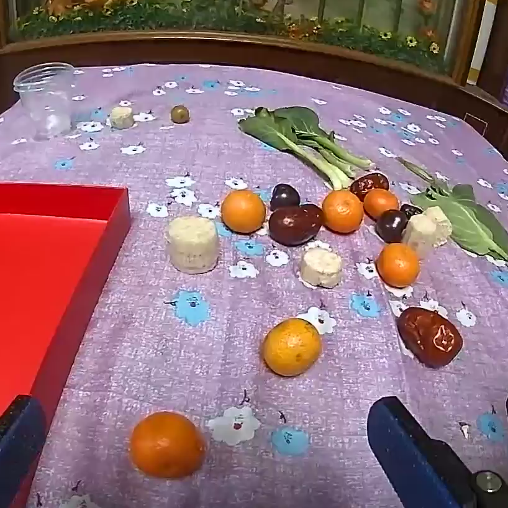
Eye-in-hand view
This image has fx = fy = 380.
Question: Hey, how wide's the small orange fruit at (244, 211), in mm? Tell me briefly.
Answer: Around 35 mm across.

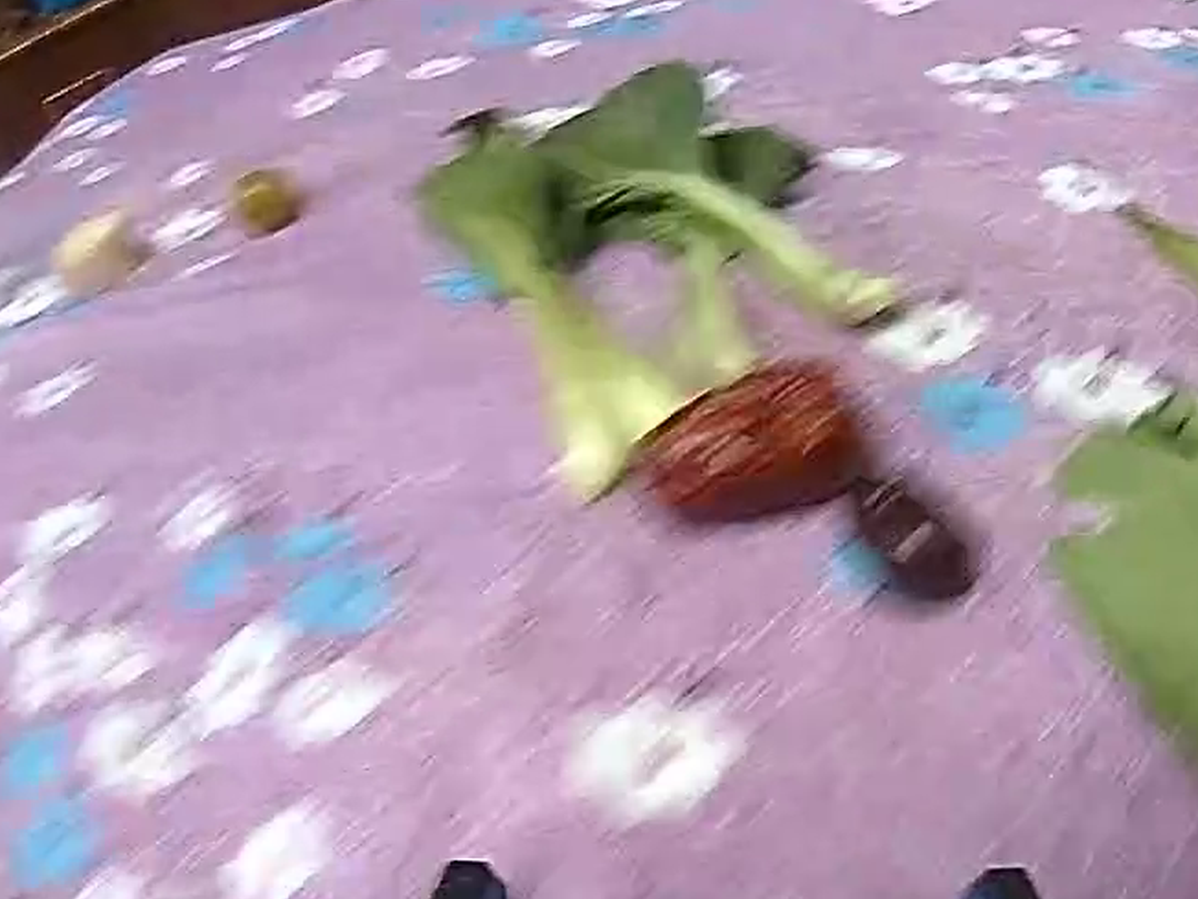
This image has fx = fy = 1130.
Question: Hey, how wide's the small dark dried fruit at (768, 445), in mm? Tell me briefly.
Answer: Around 26 mm across.

